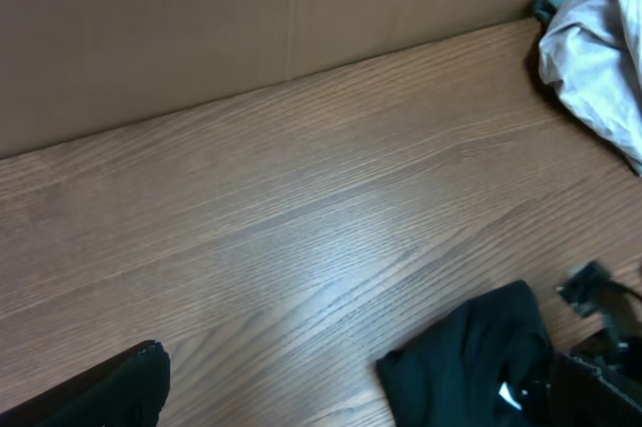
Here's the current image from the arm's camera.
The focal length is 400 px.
Do I correct left or right to get aligned with the cloth seen at (486, 346)?
right
From the tips of the fingers, how far forward along the approach axis is the cloth seen at (486, 346)?
~0.260 m
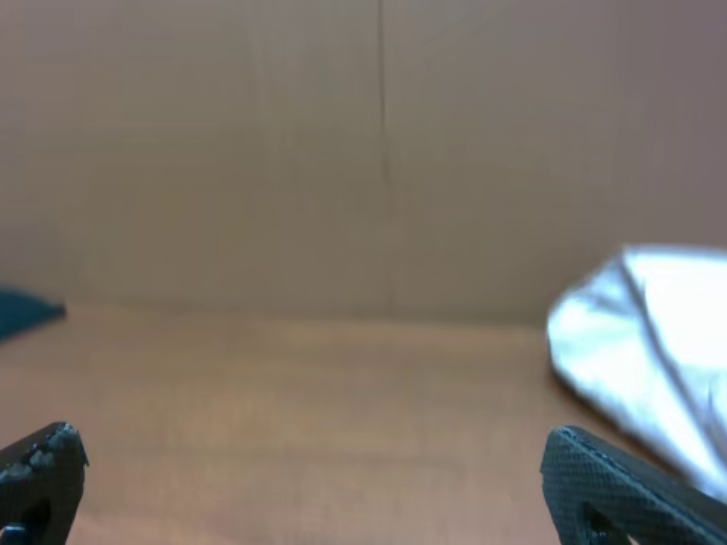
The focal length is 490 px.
Do I correct left or right to get aligned with the cloth seen at (674, 330)?
right
From the tips of the fingers, how far forward along the approach axis is the cloth seen at (674, 330)?
~0.255 m
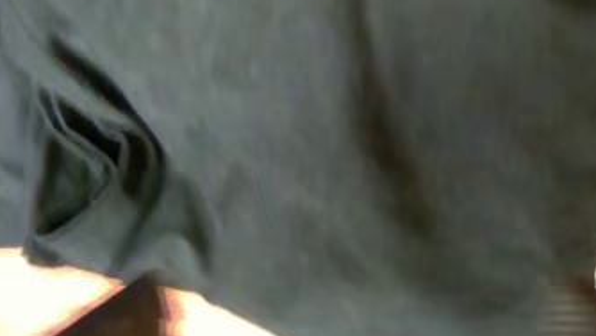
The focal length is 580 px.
Do I correct left or right to get aligned with the dark cloth seen at (277, 86)?
left
From the tips of the fingers, how far forward along the approach axis is the dark cloth seen at (277, 86)?
~0.112 m
